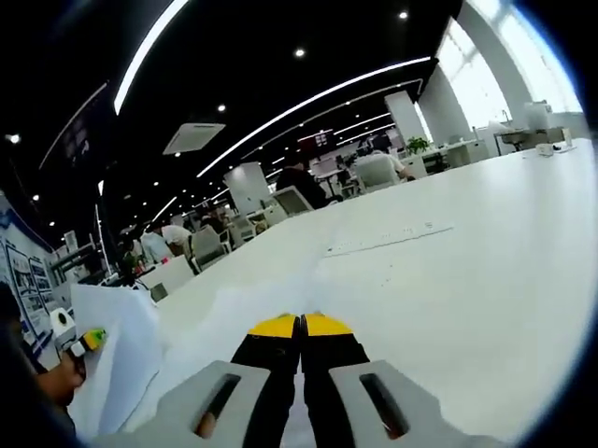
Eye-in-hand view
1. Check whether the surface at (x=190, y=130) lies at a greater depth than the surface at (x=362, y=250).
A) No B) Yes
B
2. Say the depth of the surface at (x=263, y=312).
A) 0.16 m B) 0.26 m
B
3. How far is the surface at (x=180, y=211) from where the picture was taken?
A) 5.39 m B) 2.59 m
A
